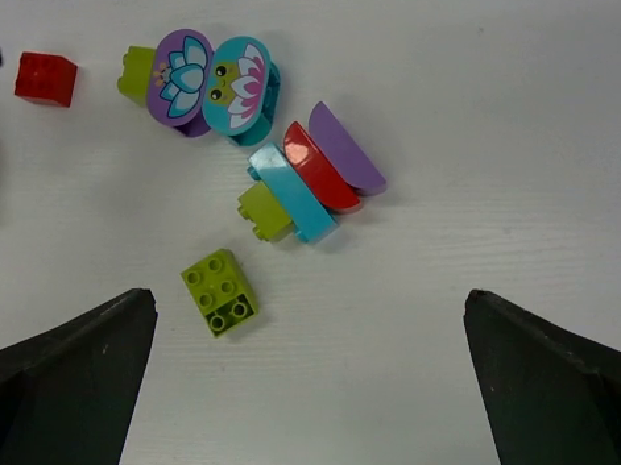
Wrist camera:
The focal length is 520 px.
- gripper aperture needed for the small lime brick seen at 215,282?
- I'd estimate 0.034 m.
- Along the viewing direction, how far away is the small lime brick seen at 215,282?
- Somewhere near 0.323 m.
